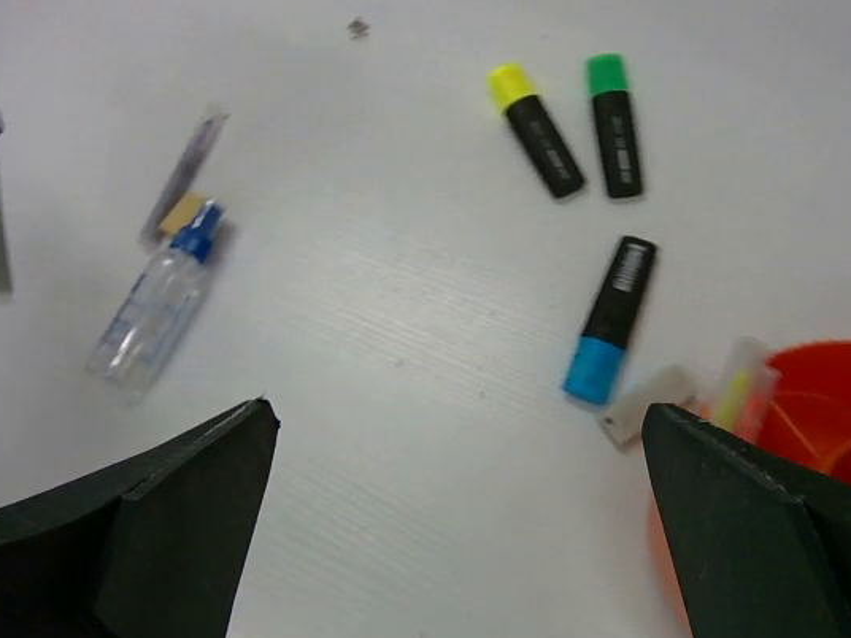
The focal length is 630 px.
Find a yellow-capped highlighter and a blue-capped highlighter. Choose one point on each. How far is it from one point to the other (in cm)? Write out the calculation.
Yellow-capped highlighter: pixel (515, 92), depth ≈ 41.6 cm
Blue-capped highlighter: pixel (607, 330), depth ≈ 35.2 cm
Offset in the image plane ≈ 16.5 cm
Depth offset = 41.6 - 35.2 = 6.4 cm
Distance = √(offset in the image plane² + depth offset²) = √(16.5² + 6.4²) = 17.7 cm
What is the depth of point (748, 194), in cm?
38.9
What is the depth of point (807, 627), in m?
0.078
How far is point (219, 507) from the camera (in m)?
0.118
